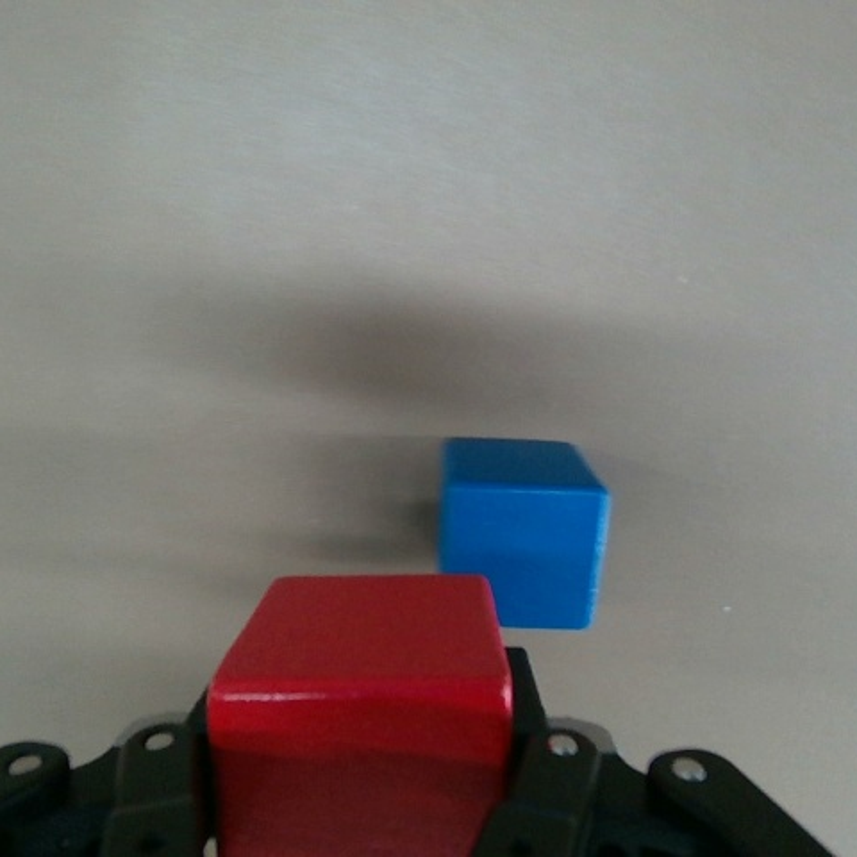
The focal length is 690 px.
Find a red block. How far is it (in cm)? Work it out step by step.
Location: (359, 700)
Edge pixels: (208, 715), (511, 715)
Size in the image = 511 − 208 = 303 px
Physical size ≈ 5.2 cm
Depth = focal length × physical size ÷ size in the image = 690 × 5.2 ÷ 303 = 11.8 cm
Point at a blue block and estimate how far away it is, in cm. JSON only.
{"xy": [525, 504], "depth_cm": 21.3}
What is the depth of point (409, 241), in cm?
23.5
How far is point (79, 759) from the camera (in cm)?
29.3
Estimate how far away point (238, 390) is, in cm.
24.9
